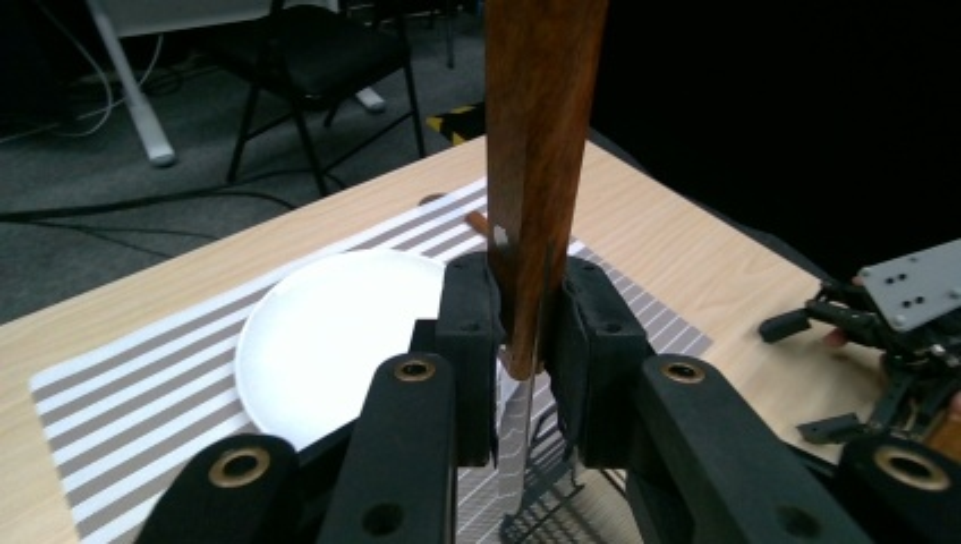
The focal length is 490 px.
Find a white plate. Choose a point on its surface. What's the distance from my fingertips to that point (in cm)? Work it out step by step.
Where the fingertips would meet: at (522, 304), depth ≈ 11.4 cm
White plate: at (329, 325), depth ≈ 40.5 cm
Ahead = object depth − fingertip depth = 40.5 − 11.4 = 29.1 cm
Right of the fingertips ≈ -13.4 cm
Down from the fingertips ≈ 3.6 cm
Total distance = √(ahead² + right² + down²) = √(29.1² + (-13.4)² + 3.6²) = 32.2 cm
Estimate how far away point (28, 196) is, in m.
1.400
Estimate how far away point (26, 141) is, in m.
1.575
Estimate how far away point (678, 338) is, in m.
0.438
